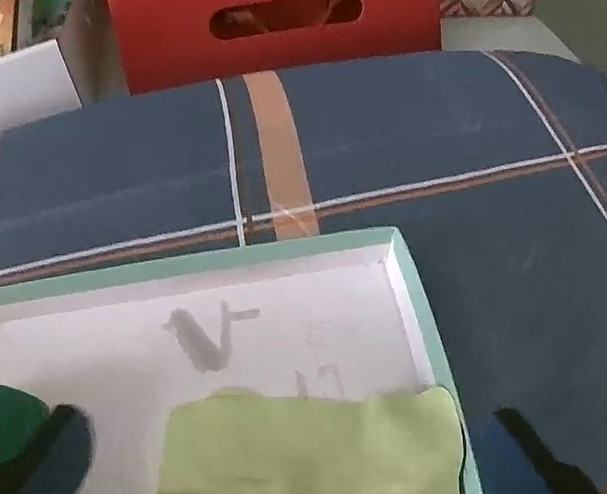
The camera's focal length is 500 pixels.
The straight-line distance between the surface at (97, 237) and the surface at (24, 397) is 12 cm.
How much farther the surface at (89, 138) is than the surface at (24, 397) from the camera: 14 cm.
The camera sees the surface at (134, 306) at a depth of 26 cm.
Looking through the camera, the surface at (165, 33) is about 44 cm away.
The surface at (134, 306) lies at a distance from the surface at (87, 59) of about 32 cm.
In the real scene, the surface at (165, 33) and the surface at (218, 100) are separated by 13 cm, point to point.
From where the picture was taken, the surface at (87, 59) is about 45 cm away.
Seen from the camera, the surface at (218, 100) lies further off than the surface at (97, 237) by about 7 cm.
